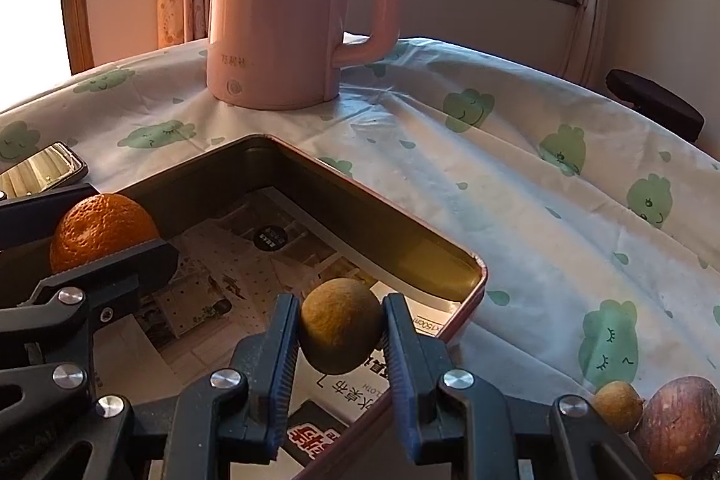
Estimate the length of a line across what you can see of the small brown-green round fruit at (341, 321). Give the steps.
Real size ~ 2.8 cm
Edge pixels: (341, 278), (341, 373)
Apparent size = 373 - 278 = 95 px
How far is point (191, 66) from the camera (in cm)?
38.5
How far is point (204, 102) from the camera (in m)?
0.350
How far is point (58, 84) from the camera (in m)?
0.315
